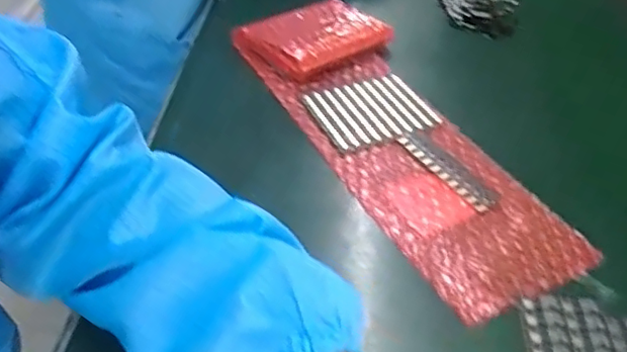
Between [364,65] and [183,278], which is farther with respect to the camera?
[364,65]

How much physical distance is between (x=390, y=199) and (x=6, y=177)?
0.821 feet

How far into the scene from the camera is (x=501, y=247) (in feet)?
1.311

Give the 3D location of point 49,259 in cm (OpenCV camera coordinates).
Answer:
(-14.2, 4.5, 32.0)

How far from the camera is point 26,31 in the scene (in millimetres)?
347

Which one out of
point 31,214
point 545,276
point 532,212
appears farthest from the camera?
point 532,212

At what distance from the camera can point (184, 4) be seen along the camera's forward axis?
2.467ft

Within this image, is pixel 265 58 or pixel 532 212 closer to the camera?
pixel 532 212

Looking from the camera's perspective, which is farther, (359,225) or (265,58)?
(265,58)

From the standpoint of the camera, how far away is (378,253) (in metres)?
0.424

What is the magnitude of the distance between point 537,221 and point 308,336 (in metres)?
0.236

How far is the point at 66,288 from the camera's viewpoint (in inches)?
12.61

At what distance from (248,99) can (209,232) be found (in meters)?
0.271

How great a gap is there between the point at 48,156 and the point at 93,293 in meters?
0.075

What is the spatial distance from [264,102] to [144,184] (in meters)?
0.226

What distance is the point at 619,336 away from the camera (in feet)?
1.174

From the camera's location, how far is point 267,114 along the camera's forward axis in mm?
515

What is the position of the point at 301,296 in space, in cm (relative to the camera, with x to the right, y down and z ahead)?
(-0.5, 5.2, 25.6)

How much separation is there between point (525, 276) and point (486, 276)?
2.5 centimetres

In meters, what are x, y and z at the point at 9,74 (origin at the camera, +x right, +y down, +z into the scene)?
(-0.149, -0.050, 0.292)

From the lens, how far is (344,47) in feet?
1.890

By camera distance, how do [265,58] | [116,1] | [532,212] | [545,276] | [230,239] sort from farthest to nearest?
[116,1] > [265,58] > [532,212] > [545,276] > [230,239]

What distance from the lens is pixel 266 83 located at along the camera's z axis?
549mm
